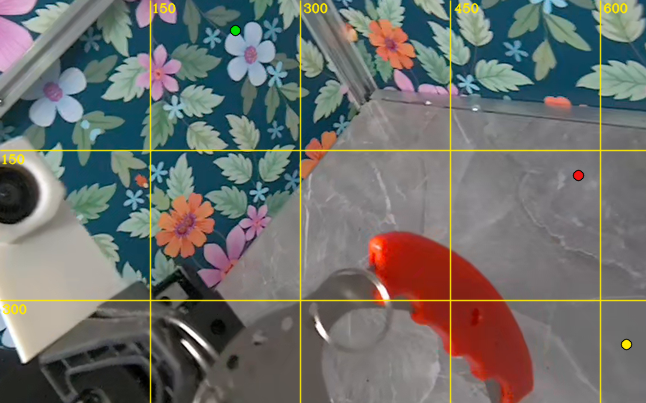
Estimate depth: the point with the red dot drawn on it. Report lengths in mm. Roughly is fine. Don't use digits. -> Five hundred sixty millimetres
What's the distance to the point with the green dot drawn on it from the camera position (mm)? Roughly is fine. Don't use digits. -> Seven hundred eighty-six millimetres
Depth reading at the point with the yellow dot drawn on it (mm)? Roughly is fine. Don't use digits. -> Four hundred thirty millimetres
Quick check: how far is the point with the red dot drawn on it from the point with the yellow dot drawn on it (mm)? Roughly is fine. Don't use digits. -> One hundred eighty-six millimetres
